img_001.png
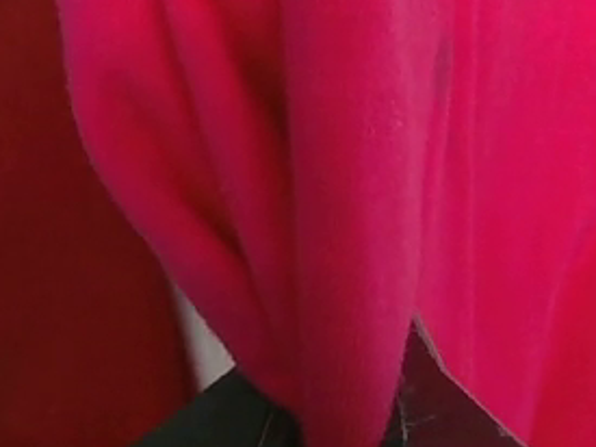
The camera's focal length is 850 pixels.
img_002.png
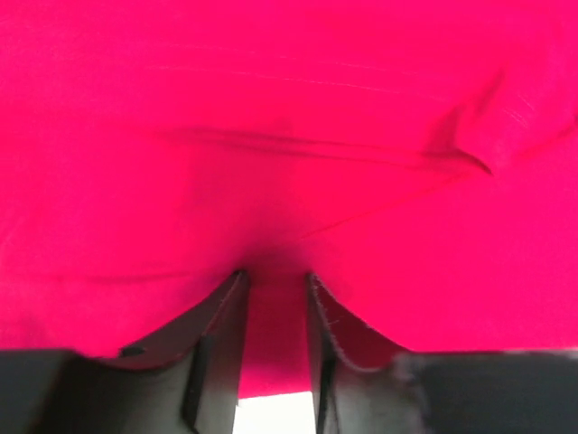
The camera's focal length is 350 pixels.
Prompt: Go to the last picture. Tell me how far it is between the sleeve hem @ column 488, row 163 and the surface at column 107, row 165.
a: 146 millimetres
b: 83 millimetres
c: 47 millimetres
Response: a

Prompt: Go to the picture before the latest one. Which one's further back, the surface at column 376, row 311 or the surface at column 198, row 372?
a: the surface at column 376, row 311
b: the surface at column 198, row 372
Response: b

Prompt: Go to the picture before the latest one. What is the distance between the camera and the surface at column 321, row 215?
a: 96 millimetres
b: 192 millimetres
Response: a

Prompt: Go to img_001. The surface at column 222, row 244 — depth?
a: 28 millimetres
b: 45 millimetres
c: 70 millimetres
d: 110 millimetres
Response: d

